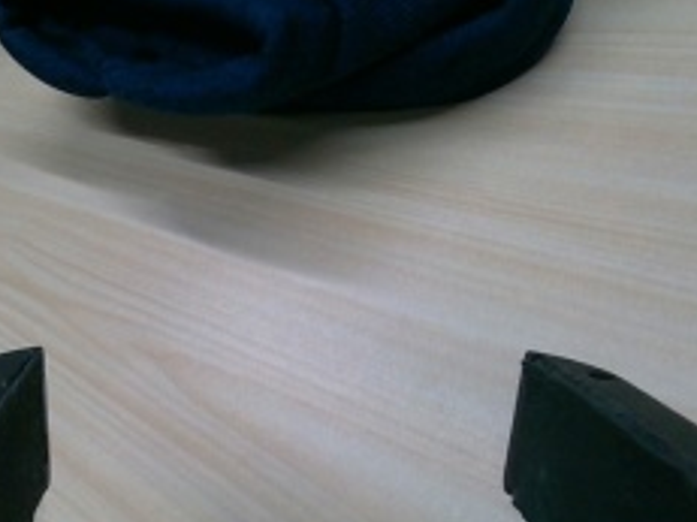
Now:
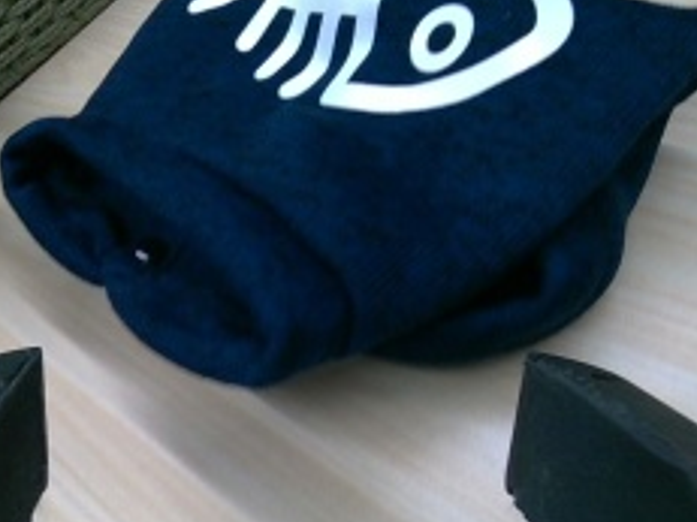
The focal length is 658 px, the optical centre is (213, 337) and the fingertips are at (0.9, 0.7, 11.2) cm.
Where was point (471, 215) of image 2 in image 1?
out of view
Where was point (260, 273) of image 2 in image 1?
out of view
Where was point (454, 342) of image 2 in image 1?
[433, 62]
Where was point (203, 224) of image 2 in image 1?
out of view
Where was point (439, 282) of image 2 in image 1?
out of view
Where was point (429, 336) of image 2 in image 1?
[410, 59]
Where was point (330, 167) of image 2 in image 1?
out of view
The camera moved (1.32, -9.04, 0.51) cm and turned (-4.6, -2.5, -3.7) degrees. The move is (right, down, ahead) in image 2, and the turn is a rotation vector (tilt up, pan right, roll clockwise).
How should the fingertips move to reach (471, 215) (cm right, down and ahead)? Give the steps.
Match in image 1: out of view, so can't triangulate
Depth ≈ 16.9 cm
Right of the camera = (x − centre x) × depth ÷ focal length = (471 − 213) × 16.9 ÷ 658 = 6.6 cm
Down from the camera = (y − centre y) × depth ÷ focal length = (215 − 337) × 16.9 ÷ 658 = -3.1 cm
From the fingertips = (right, down, depth) − fingertips = (6.6, -3.1, 16.9) − (0.9, 0.7, 11.2) = (5.7, -3.8, 5.7) cm
Would the fingertips close on that exact spot? no
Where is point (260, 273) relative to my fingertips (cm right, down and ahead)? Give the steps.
Match in image 1: out of view, so can't triangulate
Depth ≈ 16.3 cm
Right of the camera = (x − centre x) × depth ÷ focal length = (260 − 213) × 16.3 ÷ 658 = 1.2 cm
Down from the camera = (y − centre y) × depth ÷ focal length = (273 − 337) × 16.3 ÷ 658 = -1.6 cm
From the fingertips = (right, down, depth) − fingertips = (1.2, -1.6, 16.3) − (0.9, 0.7, 11.2) = (0.3, -2.3, 5.1) cm
Would the fingertips close on that exact spot? no
